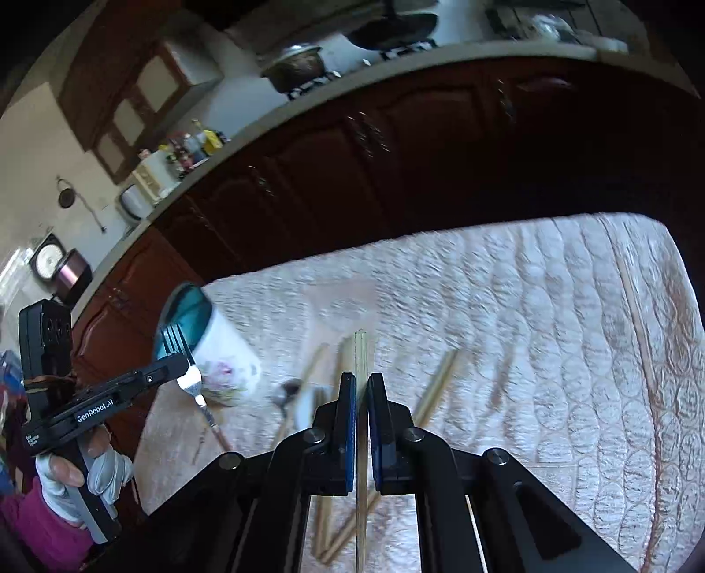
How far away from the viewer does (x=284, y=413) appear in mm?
278

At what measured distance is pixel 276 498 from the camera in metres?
0.052

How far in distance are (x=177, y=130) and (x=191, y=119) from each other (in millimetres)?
147

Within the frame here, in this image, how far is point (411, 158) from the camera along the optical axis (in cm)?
72.6

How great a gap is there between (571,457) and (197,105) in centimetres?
188.6

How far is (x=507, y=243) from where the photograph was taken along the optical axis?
241 millimetres

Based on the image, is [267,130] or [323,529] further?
[267,130]

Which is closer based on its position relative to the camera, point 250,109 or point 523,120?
point 523,120

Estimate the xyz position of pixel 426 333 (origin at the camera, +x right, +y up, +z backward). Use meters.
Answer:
(0.068, -0.020, -0.261)

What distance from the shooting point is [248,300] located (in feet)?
1.403

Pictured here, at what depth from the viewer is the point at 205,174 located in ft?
2.779

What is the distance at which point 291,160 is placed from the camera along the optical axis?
792 mm

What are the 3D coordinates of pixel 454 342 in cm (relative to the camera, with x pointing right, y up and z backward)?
(9.1, -2.8, -24.2)

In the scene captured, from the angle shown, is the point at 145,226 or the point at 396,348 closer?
the point at 396,348

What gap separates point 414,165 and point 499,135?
0.932ft

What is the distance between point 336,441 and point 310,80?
1.118 meters

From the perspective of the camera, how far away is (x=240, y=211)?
99.1cm
